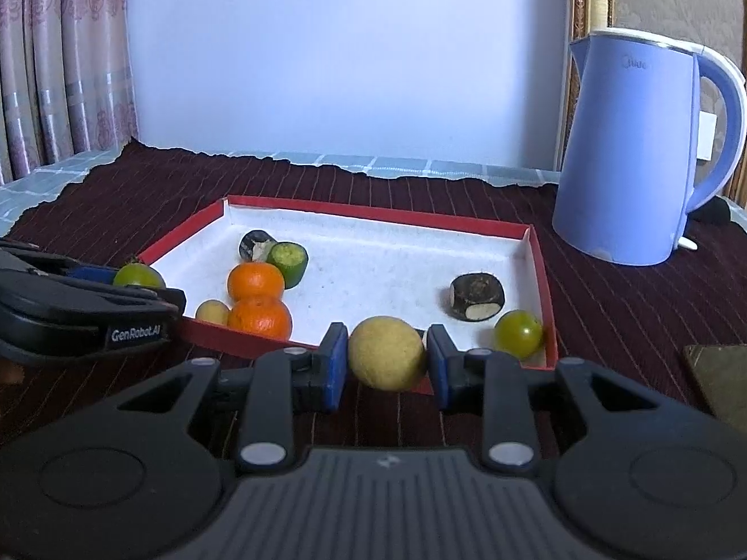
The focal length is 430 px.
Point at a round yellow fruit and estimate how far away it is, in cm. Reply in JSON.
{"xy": [387, 351], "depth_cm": 12.8}
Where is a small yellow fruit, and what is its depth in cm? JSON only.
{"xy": [212, 311], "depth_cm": 26.8}
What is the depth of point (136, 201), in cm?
51.4
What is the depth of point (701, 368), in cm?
22.7
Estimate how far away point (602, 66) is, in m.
0.354
